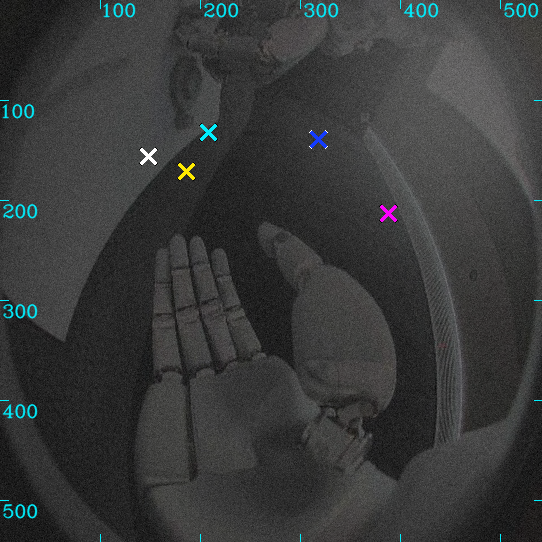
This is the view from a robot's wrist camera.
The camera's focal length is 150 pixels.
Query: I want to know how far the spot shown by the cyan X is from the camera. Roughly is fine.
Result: 26 centimeters
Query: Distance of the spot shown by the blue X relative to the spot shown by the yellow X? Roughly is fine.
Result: 183 centimeters
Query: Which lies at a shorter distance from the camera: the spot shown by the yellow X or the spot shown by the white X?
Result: The spot shown by the white X
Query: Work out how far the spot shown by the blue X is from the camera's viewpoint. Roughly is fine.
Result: 148 centimeters
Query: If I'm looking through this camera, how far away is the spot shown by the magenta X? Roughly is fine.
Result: 123 centimeters
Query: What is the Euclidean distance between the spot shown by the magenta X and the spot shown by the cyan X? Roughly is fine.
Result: 171 centimeters
